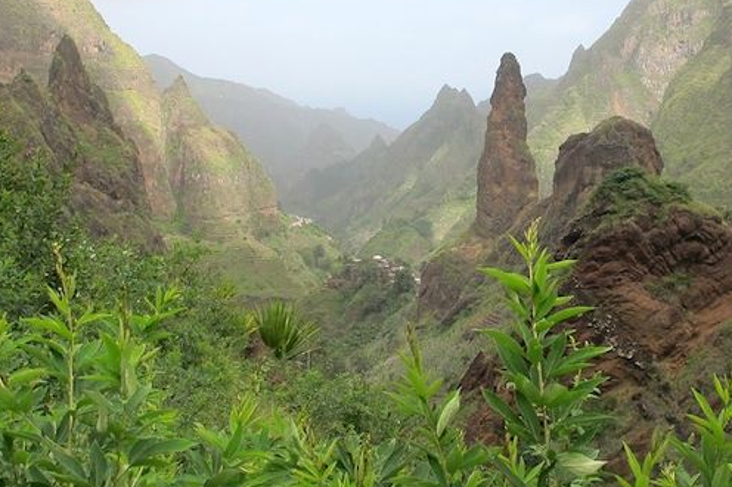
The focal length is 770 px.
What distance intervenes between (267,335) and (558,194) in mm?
45766

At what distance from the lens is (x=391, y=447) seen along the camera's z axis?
2.72m

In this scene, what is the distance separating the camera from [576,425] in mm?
2268

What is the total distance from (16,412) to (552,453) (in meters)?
1.59

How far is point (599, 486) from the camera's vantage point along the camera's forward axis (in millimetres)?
2811

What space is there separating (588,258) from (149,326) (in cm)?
2397

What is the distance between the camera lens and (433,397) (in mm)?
2529

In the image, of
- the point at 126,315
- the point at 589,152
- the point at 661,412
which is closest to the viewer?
the point at 126,315

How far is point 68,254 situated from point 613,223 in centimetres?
1858

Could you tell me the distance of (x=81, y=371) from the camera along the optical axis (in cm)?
285

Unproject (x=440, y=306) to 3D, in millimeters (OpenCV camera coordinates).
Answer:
(7675, 6354, 77769)

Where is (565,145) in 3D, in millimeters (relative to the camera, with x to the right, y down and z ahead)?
(17068, -8359, 63532)

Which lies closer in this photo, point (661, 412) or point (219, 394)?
point (219, 394)

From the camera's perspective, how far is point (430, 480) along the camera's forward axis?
96.7 inches

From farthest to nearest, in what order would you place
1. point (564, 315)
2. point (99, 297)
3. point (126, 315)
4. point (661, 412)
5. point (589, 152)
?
1. point (589, 152)
2. point (661, 412)
3. point (99, 297)
4. point (126, 315)
5. point (564, 315)

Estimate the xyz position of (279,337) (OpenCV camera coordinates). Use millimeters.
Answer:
(-2553, 2820, 23787)

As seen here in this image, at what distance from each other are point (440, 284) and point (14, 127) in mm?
40938

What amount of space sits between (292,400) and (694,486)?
63.6ft

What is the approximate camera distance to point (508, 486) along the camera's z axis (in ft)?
8.08

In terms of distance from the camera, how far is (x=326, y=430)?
19485mm

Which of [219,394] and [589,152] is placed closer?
[219,394]

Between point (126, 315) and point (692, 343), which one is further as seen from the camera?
point (692, 343)

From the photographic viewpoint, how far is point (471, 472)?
255cm
